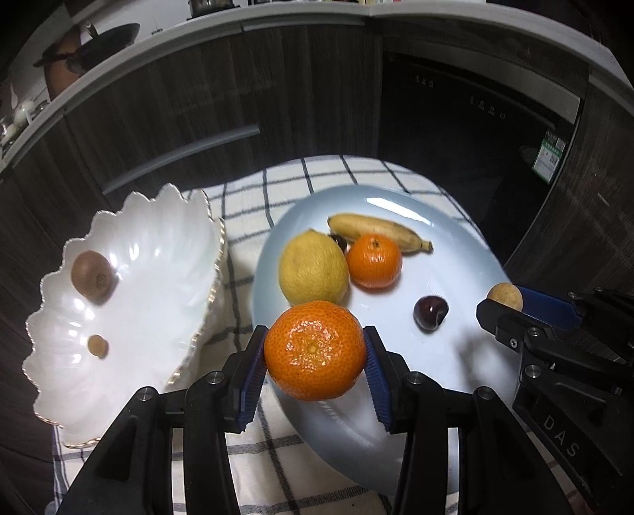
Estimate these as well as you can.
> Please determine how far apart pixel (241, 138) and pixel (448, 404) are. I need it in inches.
31.6
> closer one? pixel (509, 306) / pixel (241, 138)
pixel (509, 306)
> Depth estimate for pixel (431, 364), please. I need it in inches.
6.5
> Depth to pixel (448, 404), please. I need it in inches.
2.5
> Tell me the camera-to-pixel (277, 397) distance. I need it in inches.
5.6
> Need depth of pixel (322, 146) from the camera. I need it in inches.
31.4
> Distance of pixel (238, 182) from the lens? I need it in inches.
13.8
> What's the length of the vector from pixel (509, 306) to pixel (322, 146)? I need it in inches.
31.9
